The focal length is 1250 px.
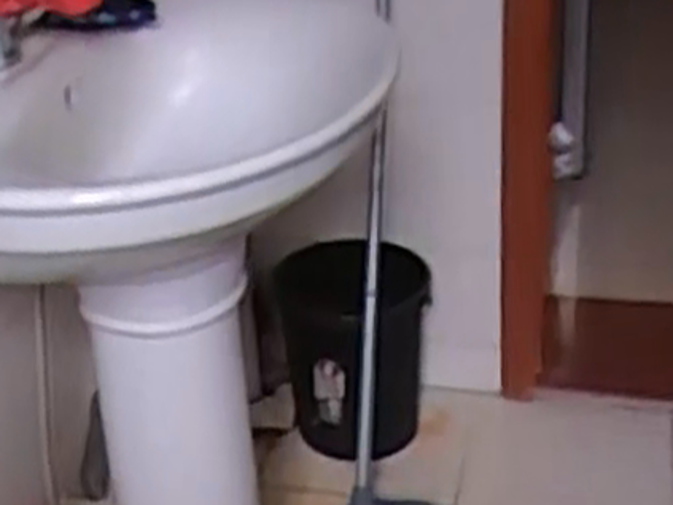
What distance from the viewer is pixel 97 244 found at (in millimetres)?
935

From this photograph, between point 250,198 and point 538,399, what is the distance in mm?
1131

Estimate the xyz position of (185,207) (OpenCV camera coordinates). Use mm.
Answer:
(-112, -33, 918)

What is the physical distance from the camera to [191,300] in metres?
1.146

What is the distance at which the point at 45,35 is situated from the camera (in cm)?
114.9

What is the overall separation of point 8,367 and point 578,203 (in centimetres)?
146.8

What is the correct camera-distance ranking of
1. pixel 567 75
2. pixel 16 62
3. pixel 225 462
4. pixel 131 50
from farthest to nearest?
pixel 567 75, pixel 225 462, pixel 131 50, pixel 16 62

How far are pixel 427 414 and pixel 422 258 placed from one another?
0.242 m

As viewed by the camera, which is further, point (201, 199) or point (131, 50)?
point (131, 50)

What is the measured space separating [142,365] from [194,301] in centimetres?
10.2

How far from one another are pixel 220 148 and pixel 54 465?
1.361ft

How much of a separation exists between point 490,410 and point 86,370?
82.5cm

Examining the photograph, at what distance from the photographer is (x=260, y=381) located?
2.051 metres

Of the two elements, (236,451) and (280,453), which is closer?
(236,451)

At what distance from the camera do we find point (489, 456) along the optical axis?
1858mm

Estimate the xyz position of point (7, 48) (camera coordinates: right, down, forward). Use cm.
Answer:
(-29.5, -18.3, 109.5)

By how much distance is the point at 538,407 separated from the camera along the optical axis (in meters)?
1.959

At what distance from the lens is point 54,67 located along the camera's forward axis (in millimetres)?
1189

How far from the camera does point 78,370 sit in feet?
4.302

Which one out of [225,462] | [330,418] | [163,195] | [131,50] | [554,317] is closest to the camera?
[163,195]

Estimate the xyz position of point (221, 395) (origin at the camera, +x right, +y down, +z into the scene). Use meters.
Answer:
(-0.117, 0.146, 1.278)

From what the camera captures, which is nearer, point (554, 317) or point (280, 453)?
point (280, 453)

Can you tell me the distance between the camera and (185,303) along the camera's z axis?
1.145 metres
